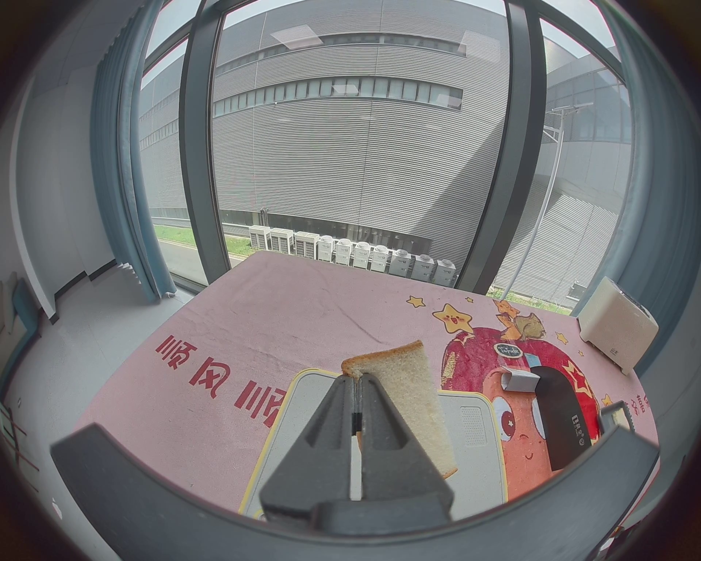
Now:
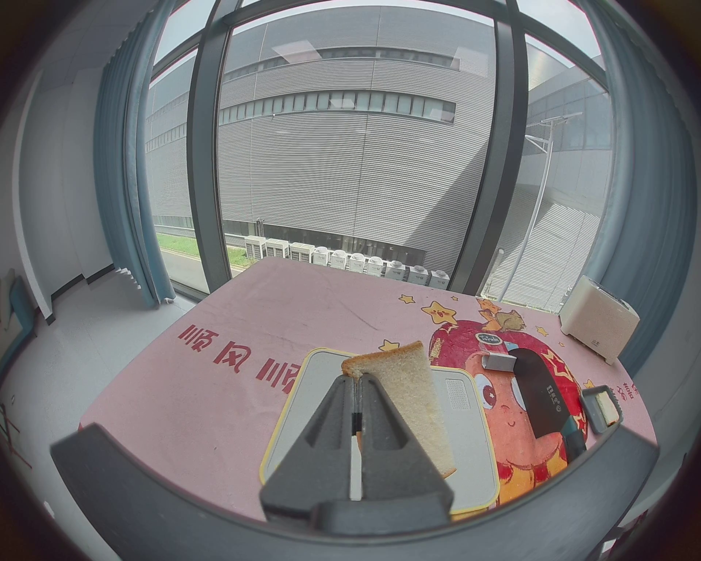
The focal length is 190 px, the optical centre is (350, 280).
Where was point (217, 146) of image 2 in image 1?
[211, 136]
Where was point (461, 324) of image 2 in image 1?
[478, 332]
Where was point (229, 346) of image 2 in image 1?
[207, 364]
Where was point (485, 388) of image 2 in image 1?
[504, 415]
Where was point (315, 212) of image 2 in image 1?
[315, 202]
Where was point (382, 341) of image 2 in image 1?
hidden
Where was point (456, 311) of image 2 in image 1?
[471, 316]
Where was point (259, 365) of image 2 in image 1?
[239, 389]
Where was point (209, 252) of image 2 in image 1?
[206, 247]
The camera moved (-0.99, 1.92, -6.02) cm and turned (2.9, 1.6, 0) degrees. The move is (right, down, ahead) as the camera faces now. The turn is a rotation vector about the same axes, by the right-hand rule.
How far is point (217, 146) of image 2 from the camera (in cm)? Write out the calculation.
Match in image 1: (211, 136)
Lens distortion: too large to triangulate
Depth by eye ≈ 80.4 cm
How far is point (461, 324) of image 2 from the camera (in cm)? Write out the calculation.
Match in image 1: (478, 332)
Lens distortion: too large to triangulate
Depth by eye ≈ 36.4 cm
